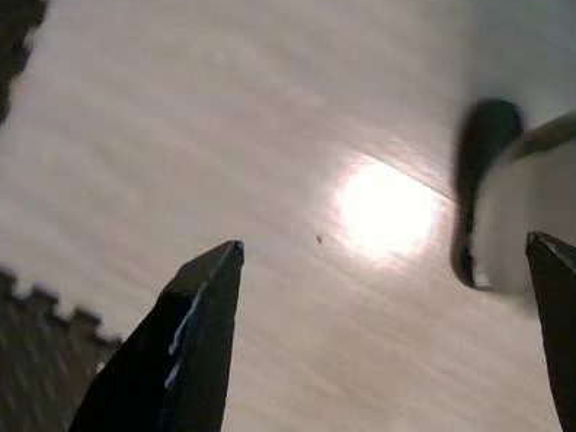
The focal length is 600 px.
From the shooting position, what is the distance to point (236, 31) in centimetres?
59.3

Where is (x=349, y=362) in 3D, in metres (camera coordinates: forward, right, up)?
(0.659, 0.069, -0.160)

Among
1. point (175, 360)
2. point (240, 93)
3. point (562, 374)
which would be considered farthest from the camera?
point (240, 93)

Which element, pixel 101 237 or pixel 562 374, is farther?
pixel 101 237

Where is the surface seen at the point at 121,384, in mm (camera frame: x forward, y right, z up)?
(78, -21, -21)

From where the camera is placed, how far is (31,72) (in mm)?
629

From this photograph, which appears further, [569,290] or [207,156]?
[207,156]

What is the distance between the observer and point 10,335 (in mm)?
718

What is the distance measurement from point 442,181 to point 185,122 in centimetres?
27.8

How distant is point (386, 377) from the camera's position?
66.4 centimetres

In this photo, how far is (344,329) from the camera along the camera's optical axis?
652 mm

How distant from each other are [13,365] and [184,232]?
0.27 meters

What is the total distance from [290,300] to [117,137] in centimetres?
25.5

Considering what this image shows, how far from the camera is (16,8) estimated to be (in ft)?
1.92

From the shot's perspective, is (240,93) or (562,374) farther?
(240,93)

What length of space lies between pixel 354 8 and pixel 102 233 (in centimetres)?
35.9

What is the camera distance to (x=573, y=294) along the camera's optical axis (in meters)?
0.09

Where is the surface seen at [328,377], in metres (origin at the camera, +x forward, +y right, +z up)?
(0.667, 0.045, -0.177)

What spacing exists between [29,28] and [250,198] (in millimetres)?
288

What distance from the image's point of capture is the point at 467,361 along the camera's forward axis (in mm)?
667

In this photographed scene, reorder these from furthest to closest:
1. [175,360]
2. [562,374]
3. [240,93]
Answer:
[240,93]
[562,374]
[175,360]

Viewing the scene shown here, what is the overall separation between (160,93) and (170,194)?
105 mm

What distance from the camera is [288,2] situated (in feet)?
1.90
